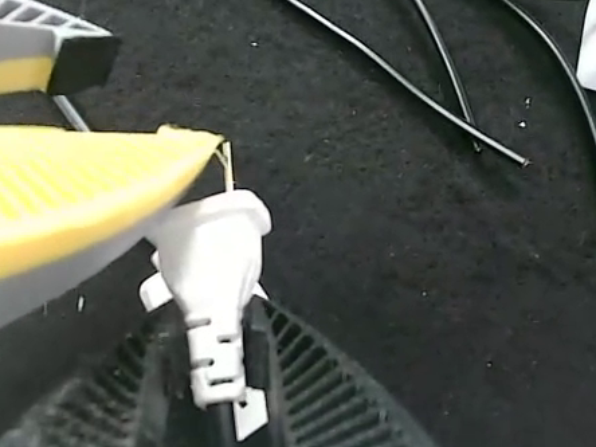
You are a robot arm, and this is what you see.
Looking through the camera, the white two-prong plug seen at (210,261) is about 11 centimeters away.
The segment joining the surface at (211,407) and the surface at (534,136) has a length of 14 centimeters.
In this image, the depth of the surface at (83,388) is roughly 9 centimeters.
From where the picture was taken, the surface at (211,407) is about 11 centimeters away.
